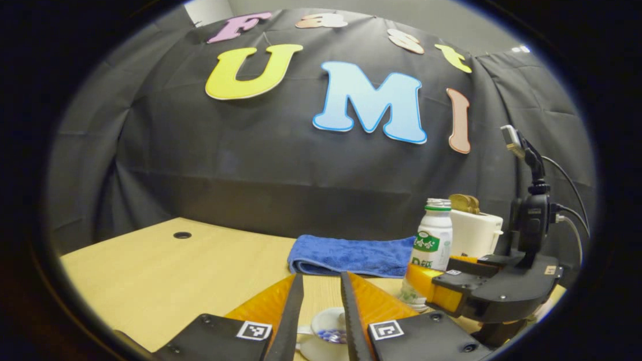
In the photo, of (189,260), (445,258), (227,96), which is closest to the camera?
(445,258)

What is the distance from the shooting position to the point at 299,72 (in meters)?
0.572

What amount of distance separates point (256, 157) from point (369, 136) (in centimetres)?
37.2

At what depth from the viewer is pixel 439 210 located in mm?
209

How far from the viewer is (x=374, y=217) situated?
22.65 inches

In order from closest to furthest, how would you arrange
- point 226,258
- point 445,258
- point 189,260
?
point 445,258 → point 189,260 → point 226,258

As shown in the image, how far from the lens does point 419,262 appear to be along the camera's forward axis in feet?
0.653

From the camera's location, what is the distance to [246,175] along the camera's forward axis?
0.557 meters

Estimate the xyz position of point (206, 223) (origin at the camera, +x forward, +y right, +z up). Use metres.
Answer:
(0.573, -0.429, -0.173)

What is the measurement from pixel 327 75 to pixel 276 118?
0.268 meters

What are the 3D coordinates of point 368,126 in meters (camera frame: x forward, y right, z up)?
(0.571, 0.158, 0.203)

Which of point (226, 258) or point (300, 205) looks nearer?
point (226, 258)

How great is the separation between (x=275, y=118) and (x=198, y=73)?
454mm

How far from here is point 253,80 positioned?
1.741 feet

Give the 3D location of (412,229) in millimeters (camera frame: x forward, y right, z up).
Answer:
(579, 330, -197)

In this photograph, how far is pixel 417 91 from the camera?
58.1 cm

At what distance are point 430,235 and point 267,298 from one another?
8.31 inches

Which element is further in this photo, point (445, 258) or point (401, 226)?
point (401, 226)

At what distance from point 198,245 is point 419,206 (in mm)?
718

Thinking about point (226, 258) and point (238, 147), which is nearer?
point (226, 258)

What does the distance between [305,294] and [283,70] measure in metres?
0.744

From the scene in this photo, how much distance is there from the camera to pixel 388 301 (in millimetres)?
83

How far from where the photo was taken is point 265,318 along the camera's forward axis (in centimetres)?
6.6
